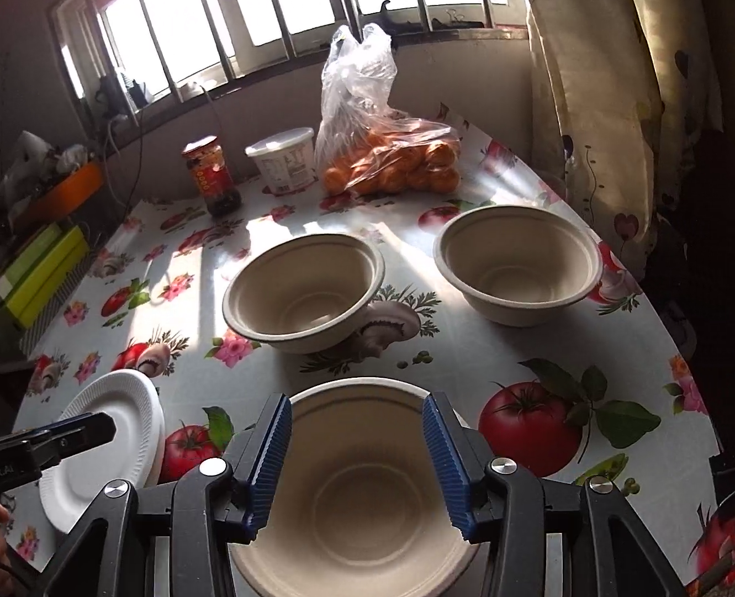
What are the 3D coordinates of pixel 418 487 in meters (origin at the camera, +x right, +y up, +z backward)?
(0.030, -0.106, -0.169)

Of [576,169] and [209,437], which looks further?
[576,169]

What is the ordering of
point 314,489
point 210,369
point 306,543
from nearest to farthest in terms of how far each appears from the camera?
point 306,543, point 314,489, point 210,369

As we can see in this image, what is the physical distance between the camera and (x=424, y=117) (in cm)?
62.7

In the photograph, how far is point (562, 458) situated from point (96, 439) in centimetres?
27.9

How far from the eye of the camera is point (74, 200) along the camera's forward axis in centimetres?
54.7

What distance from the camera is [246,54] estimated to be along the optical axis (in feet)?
1.923

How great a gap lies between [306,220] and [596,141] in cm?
44.4

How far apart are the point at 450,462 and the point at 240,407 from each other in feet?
0.676

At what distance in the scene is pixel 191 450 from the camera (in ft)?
0.715

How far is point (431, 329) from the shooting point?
26.2 centimetres

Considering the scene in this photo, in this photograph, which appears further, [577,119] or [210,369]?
[577,119]

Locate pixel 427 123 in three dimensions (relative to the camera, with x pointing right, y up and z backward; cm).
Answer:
(8.7, 25.3, -43.8)

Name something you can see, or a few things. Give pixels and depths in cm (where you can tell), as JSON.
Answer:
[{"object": "plates", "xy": [101, 452]}, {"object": "curtain", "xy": [604, 104], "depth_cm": 33.7}]

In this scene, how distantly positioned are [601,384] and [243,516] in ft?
0.754

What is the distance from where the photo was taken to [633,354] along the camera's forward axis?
0.638ft

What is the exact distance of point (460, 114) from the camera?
619 mm

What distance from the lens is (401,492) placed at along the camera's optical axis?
17.1cm
